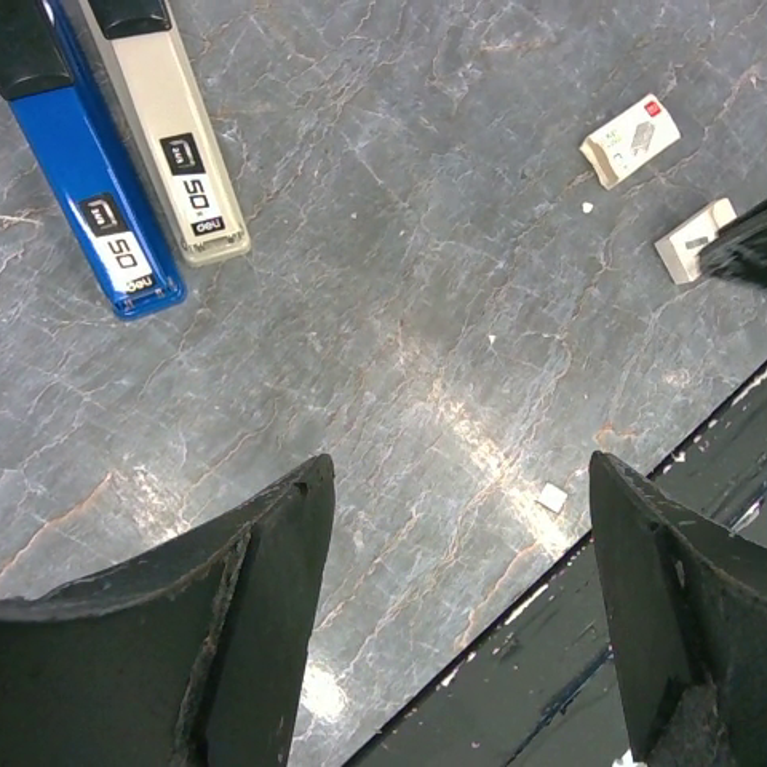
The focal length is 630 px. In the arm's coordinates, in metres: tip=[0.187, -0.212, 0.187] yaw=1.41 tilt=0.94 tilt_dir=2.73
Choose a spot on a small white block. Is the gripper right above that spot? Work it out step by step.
Small white block: pixel (620, 147)
Spot straight below the gripper: (349, 437)
Error right in the picture: about 0.149 m
Error up in the picture: about 0.162 m
Picture right, in the arm's axes = (cos(yaw), sin(yaw)) = (cos(1.41), sin(1.41)) = (0.160, 0.987)
Picture up, in the arm's axes = (-sin(yaw), cos(yaw)) = (-0.987, 0.160)
Move = error right * picture right + error up * picture up = 0.149 * (0.160, 0.987) + 0.162 * (-0.987, 0.160) = (-0.136, 0.173) m
Target = tip + move = (0.187, -0.212) + (-0.136, 0.173) = (0.051, -0.039) m
Distance to move = sqrt((-0.136)^2 + 0.173^2) = 0.220 m
Lined up (within 0.02 m)? 0.220 >= 0.02, so no
